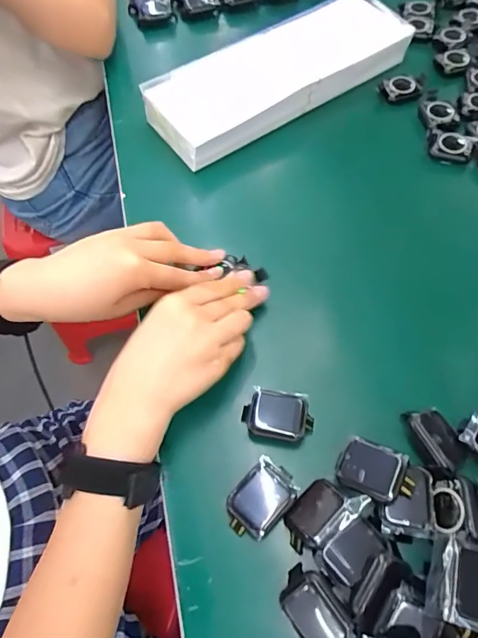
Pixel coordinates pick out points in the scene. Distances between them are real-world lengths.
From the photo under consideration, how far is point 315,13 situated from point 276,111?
0.162 metres

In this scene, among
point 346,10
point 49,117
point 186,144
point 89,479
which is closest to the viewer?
point 89,479

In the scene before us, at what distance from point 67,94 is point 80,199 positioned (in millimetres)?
158

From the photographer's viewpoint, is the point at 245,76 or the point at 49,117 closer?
the point at 245,76

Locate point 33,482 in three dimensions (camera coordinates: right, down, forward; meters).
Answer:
(-0.206, 0.165, 0.451)

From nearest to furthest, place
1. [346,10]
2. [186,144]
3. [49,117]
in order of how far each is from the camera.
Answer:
[186,144], [346,10], [49,117]

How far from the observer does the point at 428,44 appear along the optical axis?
1.811 feet

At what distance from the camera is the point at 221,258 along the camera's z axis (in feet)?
1.340

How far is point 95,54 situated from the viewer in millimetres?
555

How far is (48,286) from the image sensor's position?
34.9cm

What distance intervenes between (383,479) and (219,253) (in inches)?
9.06

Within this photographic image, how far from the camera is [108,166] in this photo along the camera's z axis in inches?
28.75

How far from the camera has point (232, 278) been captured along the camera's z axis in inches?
14.88

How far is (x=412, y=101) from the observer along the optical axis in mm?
509

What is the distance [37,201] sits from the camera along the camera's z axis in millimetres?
745

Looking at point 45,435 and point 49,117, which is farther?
point 49,117

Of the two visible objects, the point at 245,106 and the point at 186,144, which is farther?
the point at 245,106

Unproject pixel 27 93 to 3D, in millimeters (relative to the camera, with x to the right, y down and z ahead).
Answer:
(-283, -301, 599)

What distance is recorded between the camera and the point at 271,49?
53.2cm

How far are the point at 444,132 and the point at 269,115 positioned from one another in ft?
0.610

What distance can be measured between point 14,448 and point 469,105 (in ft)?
2.031

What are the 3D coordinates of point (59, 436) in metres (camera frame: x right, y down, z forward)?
(-0.213, 0.140, 0.534)

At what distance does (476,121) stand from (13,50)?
574 millimetres
